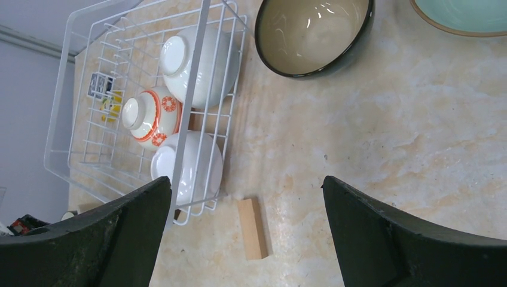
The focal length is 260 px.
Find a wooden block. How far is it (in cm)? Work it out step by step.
Pixel: (249, 207)
Edge pixels: (247, 199), (257, 259)
Apparent size = sqrt((257 - 247)**2 + (259 - 199)**2) = 61 px
Physical size ~ 7.4 cm
Depth = focal length * physical size / apparent size = 260 * 7.4 / 61 = 31.5 cm
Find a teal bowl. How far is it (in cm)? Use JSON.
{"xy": [470, 18], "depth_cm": 22.0}
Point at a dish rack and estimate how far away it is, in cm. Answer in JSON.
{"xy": [106, 168], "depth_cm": 59.1}
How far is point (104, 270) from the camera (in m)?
0.08
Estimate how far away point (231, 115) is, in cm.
38.5
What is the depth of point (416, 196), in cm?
24.2
